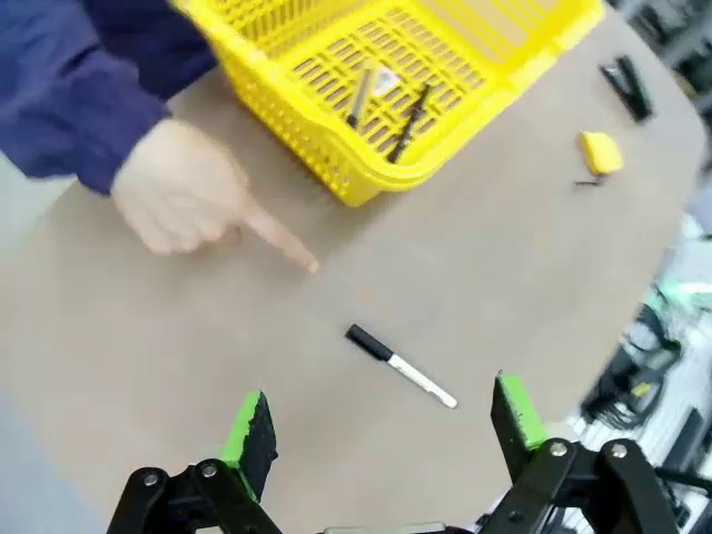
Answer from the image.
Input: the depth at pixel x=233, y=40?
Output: 0.221 m
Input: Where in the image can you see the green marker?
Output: not in frame
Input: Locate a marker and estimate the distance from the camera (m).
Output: x=399, y=367, 0.399 m
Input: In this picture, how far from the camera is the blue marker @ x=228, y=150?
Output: not in the image
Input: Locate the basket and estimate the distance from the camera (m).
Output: x=323, y=134, 0.232 m
